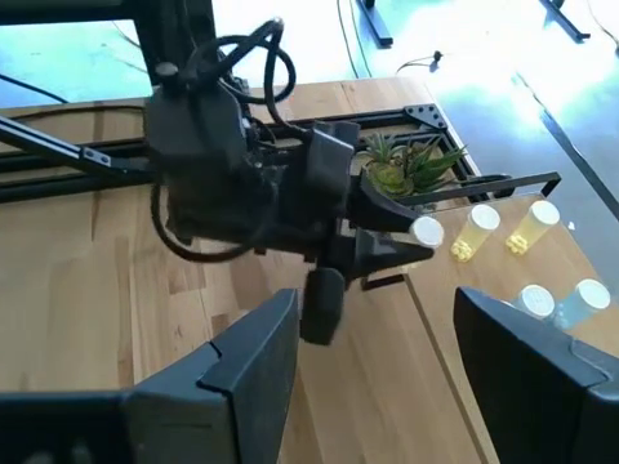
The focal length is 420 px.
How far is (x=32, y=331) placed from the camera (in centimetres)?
48.7

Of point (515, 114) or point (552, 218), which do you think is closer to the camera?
point (552, 218)

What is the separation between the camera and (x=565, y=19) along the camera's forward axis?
2536 mm

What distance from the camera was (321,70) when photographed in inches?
83.12

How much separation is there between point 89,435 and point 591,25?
342.0 cm

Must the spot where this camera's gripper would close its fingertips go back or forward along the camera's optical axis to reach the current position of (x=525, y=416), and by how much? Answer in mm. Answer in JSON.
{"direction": "back", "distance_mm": 37}

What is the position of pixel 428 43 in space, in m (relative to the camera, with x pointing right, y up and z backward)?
(0.689, 1.087, -2.349)

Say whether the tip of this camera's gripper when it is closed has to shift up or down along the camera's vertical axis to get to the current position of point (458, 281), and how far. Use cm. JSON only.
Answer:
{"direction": "down", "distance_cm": 2.9}

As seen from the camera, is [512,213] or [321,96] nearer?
[512,213]

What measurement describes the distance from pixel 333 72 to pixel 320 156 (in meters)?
1.96

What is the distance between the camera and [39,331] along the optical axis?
1.601 ft

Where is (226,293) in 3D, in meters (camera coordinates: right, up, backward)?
(-0.101, -0.076, -0.526)

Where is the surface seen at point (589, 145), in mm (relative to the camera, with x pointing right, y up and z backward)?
(1407, 437, -1975)

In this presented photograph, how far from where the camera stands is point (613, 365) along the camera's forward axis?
0.06 metres

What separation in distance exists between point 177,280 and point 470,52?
7.800 ft

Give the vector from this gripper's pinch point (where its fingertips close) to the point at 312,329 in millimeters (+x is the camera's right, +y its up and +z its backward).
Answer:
(-16, -57, -219)

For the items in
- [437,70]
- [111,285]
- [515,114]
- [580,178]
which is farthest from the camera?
[437,70]

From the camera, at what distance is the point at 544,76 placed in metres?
2.26

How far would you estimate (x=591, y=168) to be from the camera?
188.8 cm

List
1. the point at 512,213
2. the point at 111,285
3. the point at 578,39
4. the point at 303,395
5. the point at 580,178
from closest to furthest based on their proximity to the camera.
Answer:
the point at 512,213, the point at 303,395, the point at 111,285, the point at 580,178, the point at 578,39

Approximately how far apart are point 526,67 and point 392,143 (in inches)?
84.95

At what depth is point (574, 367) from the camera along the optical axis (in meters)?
0.06

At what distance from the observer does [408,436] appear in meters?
0.45

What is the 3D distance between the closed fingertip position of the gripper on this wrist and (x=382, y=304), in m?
0.44

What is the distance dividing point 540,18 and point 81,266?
3094 mm

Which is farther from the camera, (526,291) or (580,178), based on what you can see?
(580,178)

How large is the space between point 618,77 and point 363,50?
4.999ft
